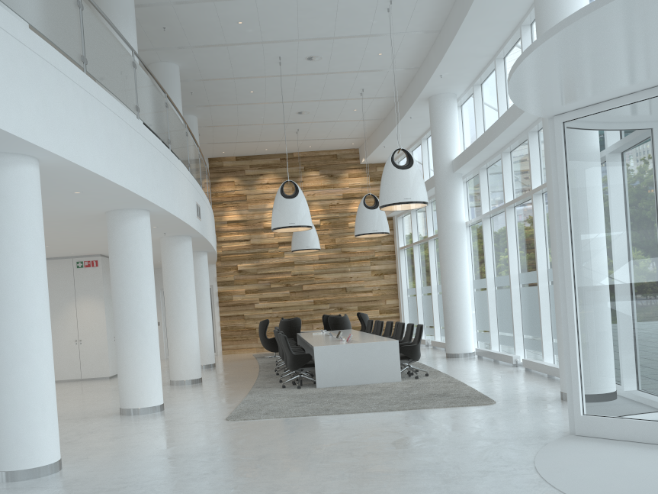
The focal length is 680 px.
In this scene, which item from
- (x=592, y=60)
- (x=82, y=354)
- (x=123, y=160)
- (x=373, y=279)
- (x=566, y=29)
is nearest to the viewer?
(x=566, y=29)

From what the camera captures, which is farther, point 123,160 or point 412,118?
point 412,118

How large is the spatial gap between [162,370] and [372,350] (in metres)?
8.14

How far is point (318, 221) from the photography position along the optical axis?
23231 mm

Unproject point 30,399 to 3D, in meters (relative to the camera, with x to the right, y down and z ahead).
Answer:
(-2.84, 1.44, 6.25)

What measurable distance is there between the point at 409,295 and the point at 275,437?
616 inches

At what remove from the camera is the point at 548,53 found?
16.5ft

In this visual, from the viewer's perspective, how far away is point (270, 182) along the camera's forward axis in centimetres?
2326

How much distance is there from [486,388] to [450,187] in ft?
22.0

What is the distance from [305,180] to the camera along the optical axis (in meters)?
23.4

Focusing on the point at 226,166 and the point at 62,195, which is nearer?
the point at 62,195

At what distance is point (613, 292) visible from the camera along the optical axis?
634 cm

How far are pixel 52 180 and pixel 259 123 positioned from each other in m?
12.1

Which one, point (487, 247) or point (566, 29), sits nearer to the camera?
point (566, 29)

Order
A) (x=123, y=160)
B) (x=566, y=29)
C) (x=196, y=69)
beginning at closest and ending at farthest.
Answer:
(x=566, y=29)
(x=123, y=160)
(x=196, y=69)

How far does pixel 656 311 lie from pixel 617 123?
174 cm

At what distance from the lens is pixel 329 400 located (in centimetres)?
1003

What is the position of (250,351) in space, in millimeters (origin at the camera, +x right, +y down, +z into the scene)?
(-2670, 3547, 22711)

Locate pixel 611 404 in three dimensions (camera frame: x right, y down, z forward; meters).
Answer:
(2.65, 1.47, 6.32)

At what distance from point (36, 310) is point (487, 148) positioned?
9.69 meters

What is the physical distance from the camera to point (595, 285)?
6.47 m

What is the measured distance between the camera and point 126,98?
9.15m

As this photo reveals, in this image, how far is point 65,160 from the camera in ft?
22.7
